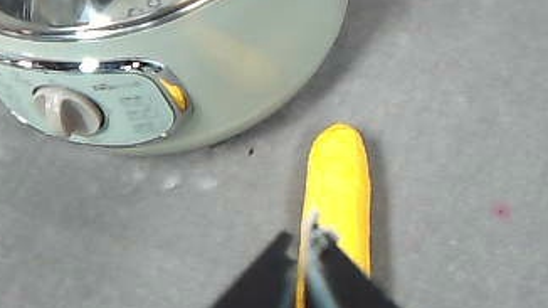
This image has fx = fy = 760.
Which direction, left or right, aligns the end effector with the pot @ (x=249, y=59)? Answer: left
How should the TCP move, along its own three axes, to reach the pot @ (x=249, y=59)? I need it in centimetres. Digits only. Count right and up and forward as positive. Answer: -3.3, -5.8, 28.2
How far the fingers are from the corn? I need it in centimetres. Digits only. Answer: 28.5
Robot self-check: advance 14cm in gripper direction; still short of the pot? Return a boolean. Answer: True
